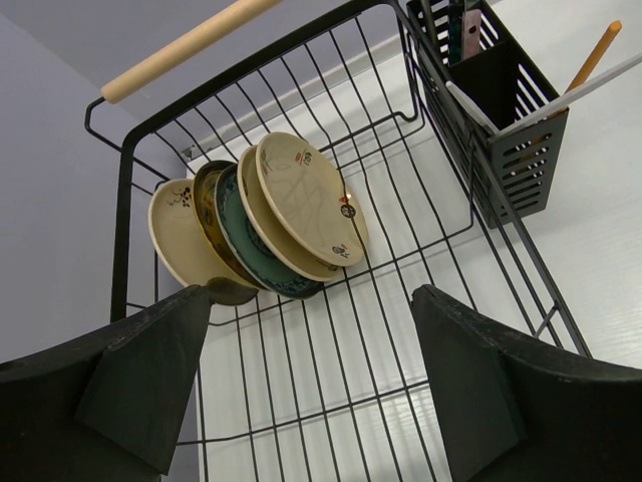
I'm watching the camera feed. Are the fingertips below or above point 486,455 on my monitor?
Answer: above
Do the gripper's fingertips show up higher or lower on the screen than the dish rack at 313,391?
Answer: higher
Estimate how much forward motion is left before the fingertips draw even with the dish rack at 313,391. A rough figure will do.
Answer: approximately 5 cm
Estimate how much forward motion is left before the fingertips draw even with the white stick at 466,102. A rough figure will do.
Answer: approximately 14 cm
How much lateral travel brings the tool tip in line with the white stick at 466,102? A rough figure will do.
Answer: 9 cm right
